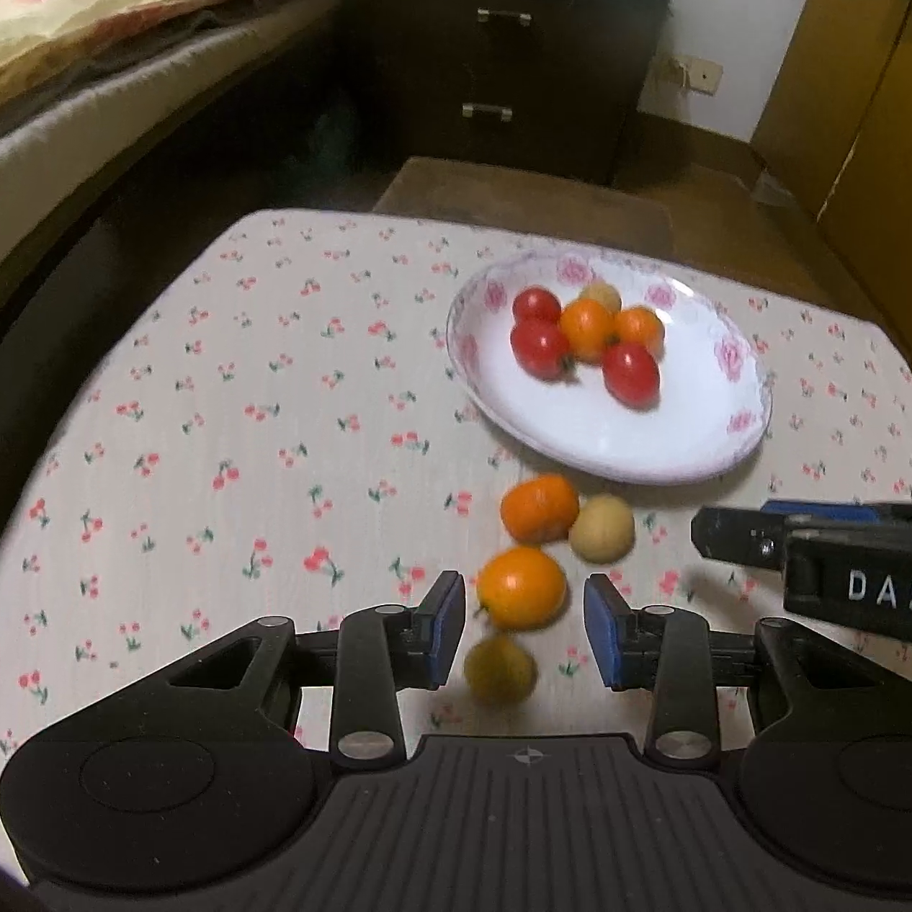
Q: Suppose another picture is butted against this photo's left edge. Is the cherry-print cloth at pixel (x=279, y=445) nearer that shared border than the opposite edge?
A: yes
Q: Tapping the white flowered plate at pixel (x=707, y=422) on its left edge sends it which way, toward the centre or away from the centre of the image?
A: away from the centre
